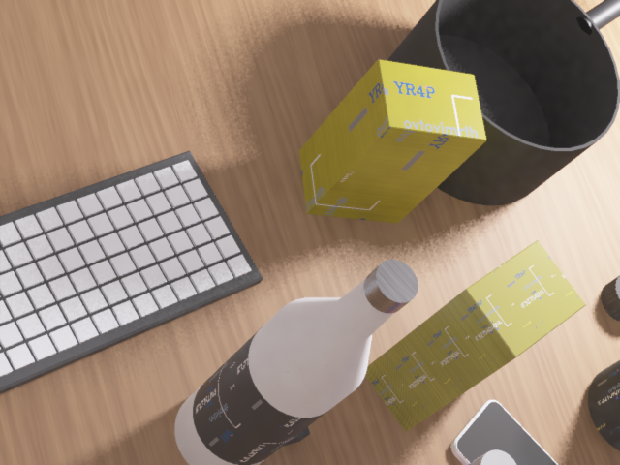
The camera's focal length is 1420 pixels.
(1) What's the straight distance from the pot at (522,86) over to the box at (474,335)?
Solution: 0.432 metres
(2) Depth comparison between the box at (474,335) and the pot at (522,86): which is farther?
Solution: the pot
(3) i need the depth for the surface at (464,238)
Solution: 1.328 metres
